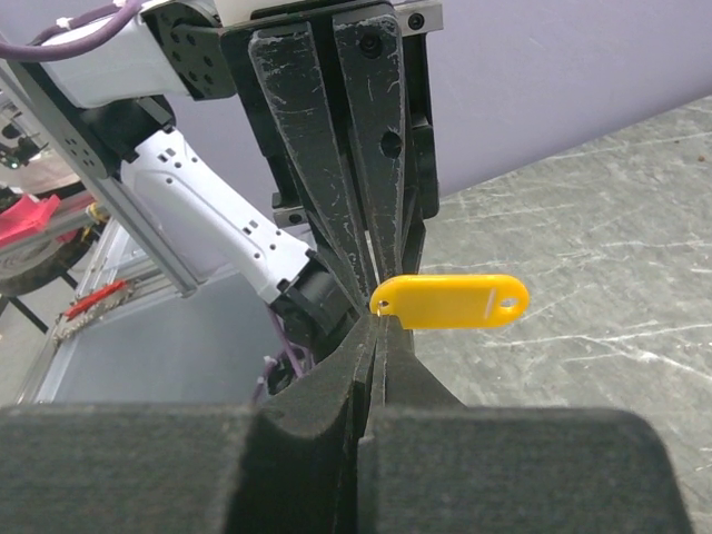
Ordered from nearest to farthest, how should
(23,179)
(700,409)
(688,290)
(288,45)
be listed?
(288,45)
(700,409)
(688,290)
(23,179)

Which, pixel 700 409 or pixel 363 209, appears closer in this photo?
pixel 363 209

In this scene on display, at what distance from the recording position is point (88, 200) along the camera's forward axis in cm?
125.7

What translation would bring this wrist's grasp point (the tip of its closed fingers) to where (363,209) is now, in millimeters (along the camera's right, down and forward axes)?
(-5, -39, 27)

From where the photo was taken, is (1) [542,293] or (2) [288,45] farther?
(1) [542,293]

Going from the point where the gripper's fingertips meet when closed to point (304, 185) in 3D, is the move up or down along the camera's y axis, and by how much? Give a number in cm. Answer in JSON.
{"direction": "up", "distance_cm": 4.8}

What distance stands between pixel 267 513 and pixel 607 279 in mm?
586

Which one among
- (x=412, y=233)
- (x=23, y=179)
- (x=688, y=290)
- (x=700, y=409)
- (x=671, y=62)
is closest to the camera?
(x=412, y=233)

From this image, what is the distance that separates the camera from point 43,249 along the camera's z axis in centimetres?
131.6

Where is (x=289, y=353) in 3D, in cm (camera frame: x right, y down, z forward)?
(-7.7, 10.2, 58.2)

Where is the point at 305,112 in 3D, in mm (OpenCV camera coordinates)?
(-17, -53, 167)

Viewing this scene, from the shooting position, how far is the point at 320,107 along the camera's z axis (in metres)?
0.166

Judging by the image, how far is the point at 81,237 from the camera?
4.097 feet

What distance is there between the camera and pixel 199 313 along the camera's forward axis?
30.92 inches

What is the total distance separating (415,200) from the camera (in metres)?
0.210

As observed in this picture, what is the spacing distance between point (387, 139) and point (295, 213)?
0.075 meters

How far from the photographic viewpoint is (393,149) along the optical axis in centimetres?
17.2

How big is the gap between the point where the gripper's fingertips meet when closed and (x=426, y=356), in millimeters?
430

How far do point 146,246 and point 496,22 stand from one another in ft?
2.032

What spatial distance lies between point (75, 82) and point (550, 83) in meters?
0.632

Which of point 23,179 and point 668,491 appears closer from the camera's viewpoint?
point 668,491

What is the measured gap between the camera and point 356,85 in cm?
16.3

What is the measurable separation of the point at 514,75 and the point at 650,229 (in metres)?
0.309

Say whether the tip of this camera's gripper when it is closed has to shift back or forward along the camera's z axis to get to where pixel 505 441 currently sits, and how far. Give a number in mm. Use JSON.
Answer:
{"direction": "back", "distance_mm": 118}

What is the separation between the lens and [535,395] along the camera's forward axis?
1.557 ft

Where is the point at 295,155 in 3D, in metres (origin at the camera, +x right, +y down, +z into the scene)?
(-0.021, -0.039, 0.172)

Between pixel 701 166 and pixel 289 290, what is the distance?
574 mm
